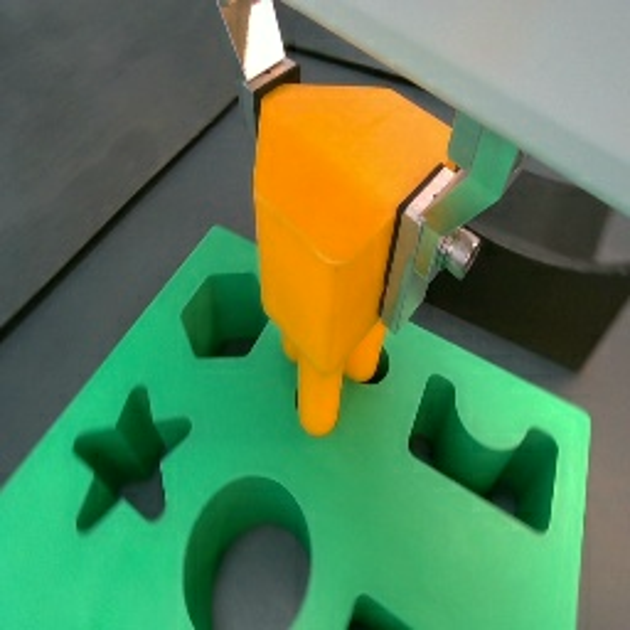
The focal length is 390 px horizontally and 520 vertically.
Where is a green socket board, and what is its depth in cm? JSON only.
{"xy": [446, 490], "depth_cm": 17.0}
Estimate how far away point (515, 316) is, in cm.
25.6
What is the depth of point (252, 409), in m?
0.193
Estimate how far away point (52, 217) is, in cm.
31.4
